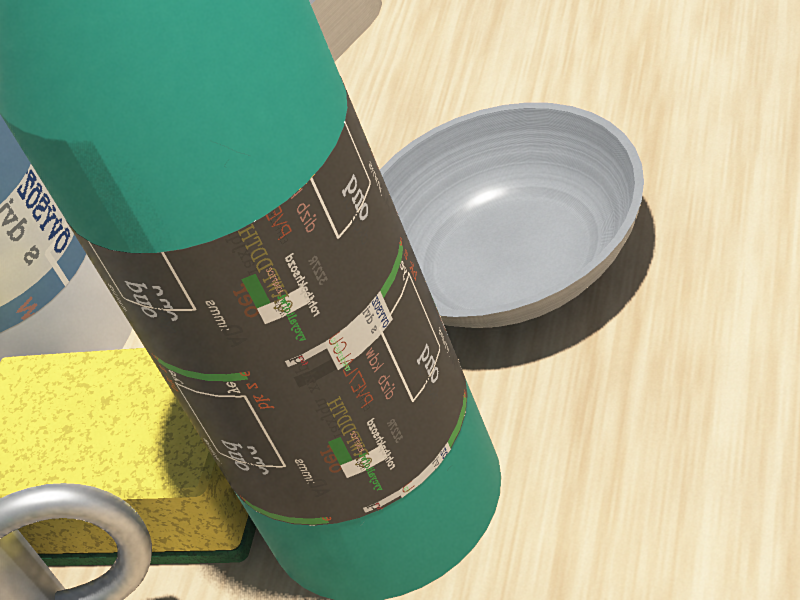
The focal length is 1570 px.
Measured in 3D, the distance from the bowl at <515, 208> to the spot at <562, 449> is 11 cm.
The z-distance from the camera to the bowl at <515, 208> is 55 cm.
Comparing how far the spot at <467, 343> and the spot at <200, 227> are from the camera, the farther is the spot at <467, 343>.
